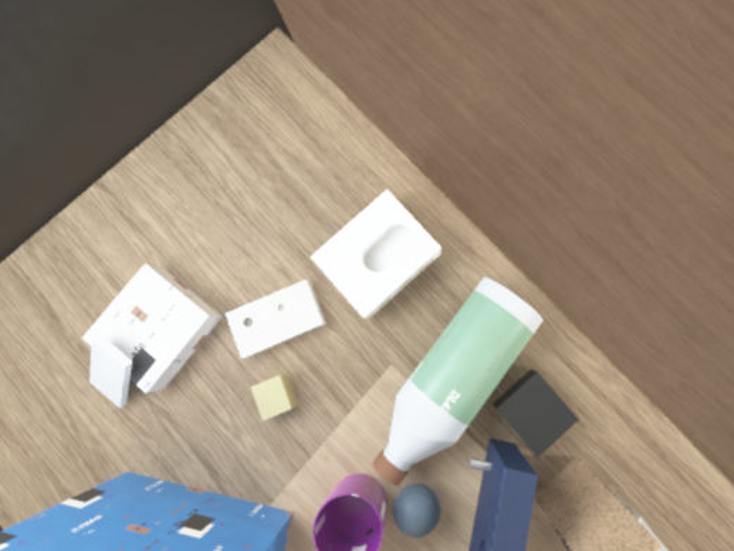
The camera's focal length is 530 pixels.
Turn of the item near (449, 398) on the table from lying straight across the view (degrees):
52
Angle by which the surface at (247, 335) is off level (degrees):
0
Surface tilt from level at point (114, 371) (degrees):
45
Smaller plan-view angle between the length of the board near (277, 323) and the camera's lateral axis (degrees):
22
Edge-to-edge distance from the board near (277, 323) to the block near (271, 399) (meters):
0.03
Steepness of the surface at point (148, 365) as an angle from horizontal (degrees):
0
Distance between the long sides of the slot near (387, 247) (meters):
0.03
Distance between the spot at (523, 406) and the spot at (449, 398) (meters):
0.08
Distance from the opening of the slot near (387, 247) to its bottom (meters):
0.02
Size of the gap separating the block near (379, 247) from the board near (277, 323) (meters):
0.02
